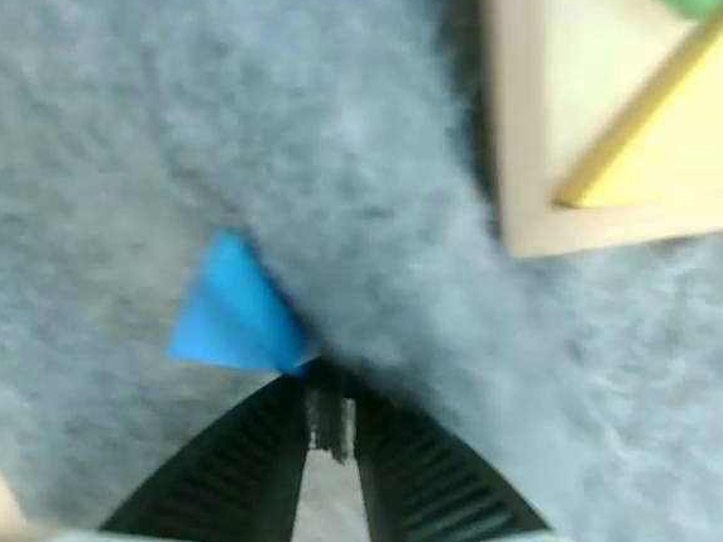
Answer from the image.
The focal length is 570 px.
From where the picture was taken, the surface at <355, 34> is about 11.7 centimeters away.
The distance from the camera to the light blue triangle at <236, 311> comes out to 12.8 centimeters.
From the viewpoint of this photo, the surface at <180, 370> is 13.3 centimeters away.
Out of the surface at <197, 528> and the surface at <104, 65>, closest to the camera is the surface at <197, 528>.
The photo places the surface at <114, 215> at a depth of 12.1 centimeters.
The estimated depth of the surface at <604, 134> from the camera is 12.2 centimeters.
